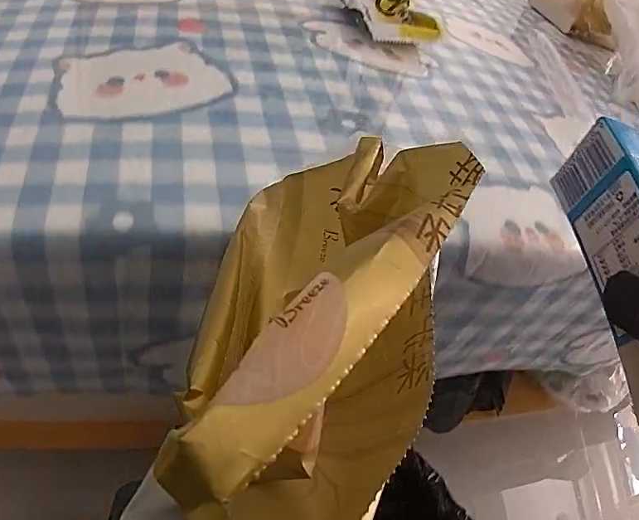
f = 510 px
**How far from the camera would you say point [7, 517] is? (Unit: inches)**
18.3 inches

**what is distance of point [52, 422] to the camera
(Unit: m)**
0.400 meters

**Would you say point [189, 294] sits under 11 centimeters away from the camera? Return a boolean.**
false

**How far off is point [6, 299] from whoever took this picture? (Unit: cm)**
20.2 centimeters

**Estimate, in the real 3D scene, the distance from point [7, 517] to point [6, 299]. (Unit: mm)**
449 millimeters

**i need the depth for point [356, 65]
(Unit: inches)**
13.3 inches

